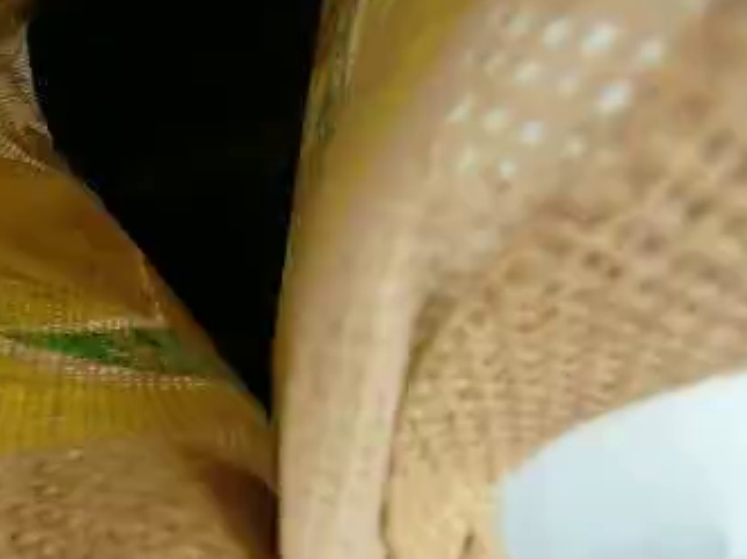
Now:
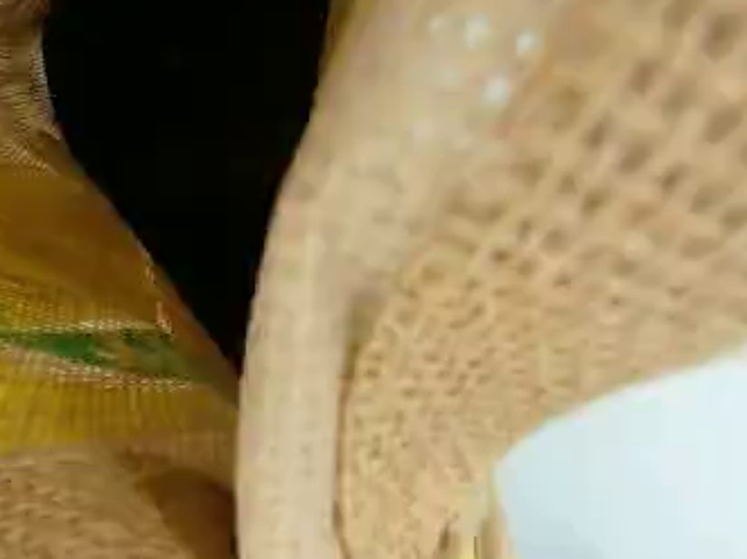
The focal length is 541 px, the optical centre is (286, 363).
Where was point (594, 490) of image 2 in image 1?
[716, 445]
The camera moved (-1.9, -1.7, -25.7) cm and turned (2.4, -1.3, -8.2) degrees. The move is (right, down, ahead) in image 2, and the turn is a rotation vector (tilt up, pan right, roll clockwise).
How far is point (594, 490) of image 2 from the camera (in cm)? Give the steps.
In image 1: (716, 445)
Lens distortion: small
Without the rotation = (716, 445) rotated by (-2.4, 1.3, 8.2) degrees = (722, 533)
Shift in x = 722 − 594 = 128 px
Pixels from centre = 722 − 286 = 436 px
Depth = (focal length × move right − pixels from centre × move ahead) / shift = (541 × (-1.9) − 436 × (-25.7)) / 128 = (-1027.9 − (-11205.2)) / 128 = 10177.3 / 128 = 79.5 cm
